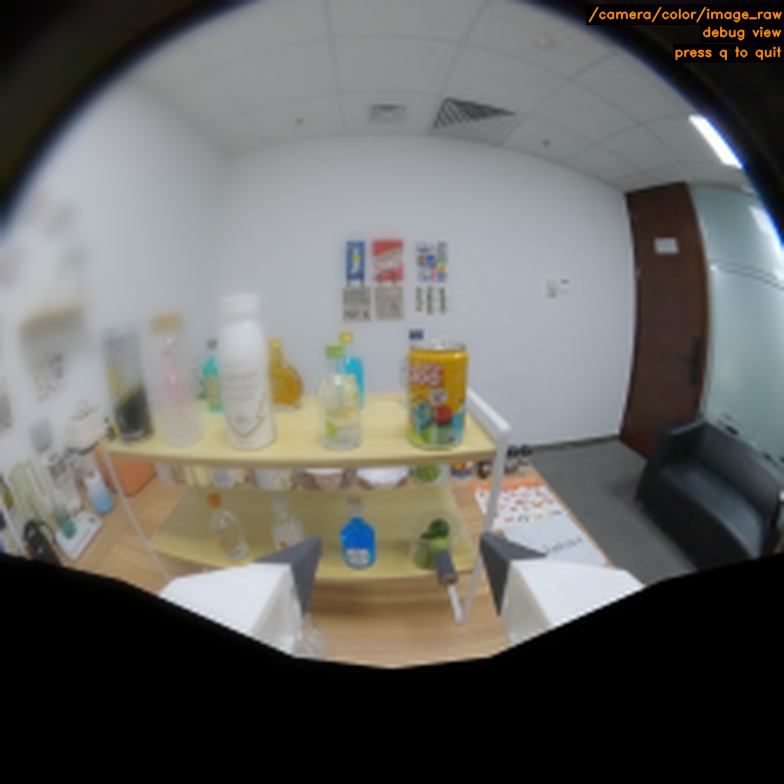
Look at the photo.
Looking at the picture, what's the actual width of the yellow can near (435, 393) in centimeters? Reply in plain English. I'd say 4.9 centimetres.
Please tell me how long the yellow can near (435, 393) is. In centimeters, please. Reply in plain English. Somewhere around 8.8 centimetres.
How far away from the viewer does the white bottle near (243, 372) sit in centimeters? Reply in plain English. Around 25.5 centimetres.
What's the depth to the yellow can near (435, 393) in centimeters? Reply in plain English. Estimated at 26.0 centimetres.
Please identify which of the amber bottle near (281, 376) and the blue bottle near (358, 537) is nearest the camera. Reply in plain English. I'd say the blue bottle.
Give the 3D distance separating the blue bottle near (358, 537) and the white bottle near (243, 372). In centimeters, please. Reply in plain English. The distance is about 21.6 centimetres.
